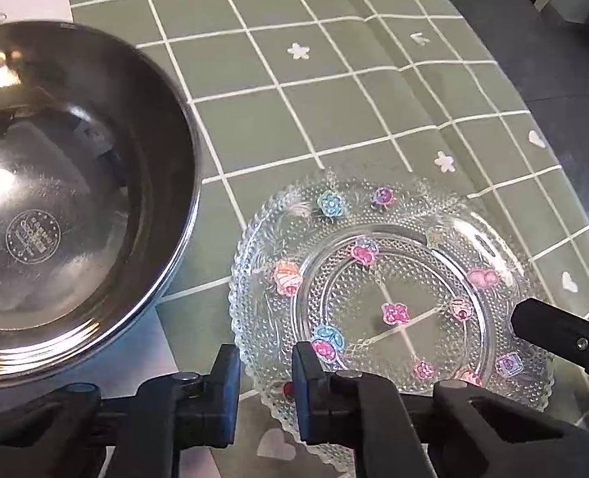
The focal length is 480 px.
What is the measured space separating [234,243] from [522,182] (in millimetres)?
190

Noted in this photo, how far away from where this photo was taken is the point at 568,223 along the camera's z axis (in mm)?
280

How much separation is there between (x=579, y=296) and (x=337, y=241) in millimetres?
163

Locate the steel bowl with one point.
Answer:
[14,205]

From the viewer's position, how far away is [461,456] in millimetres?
77

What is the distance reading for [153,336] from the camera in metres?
0.182

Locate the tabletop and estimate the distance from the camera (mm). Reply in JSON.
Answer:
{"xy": [334, 38], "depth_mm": 286}

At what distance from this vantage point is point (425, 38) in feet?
1.028

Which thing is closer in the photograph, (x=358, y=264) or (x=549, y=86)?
(x=358, y=264)

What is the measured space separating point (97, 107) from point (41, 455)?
0.450 ft

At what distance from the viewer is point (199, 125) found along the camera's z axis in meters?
0.230

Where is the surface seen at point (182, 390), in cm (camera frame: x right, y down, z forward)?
(-2.4, 3.4, 10.0)

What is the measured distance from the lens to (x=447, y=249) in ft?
0.789

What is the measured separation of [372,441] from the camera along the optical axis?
7.6 cm

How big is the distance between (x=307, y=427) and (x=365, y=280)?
0.124 metres

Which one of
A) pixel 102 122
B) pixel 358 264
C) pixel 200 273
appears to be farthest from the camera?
pixel 358 264

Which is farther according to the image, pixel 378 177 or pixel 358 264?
pixel 378 177

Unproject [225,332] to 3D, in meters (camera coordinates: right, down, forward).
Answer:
(-0.028, 0.038, 0.192)

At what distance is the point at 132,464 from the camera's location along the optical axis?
0.216ft
